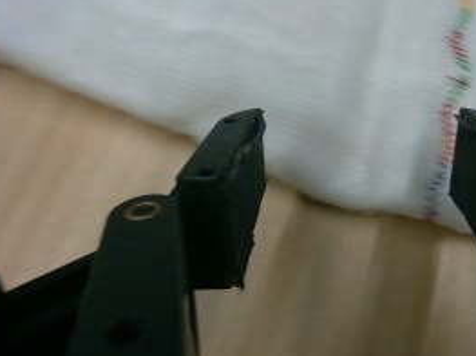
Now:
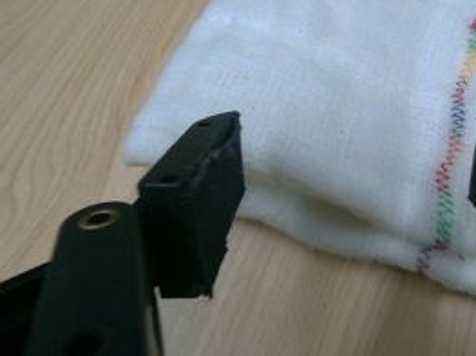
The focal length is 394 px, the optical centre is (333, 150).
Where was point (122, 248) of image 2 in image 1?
on the gripper
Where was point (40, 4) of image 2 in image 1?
out of view
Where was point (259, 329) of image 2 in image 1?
hidden
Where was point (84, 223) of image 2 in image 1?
on the gripper
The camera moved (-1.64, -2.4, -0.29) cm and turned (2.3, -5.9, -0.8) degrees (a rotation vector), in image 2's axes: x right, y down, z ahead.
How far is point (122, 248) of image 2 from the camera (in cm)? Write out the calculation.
Same point in image 1: it moves with the camera, so can't triangulate
Depth ≈ 6.4 cm
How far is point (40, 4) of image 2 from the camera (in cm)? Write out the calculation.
Same point in image 1: out of view, so can't triangulate
Depth ≈ 19.7 cm
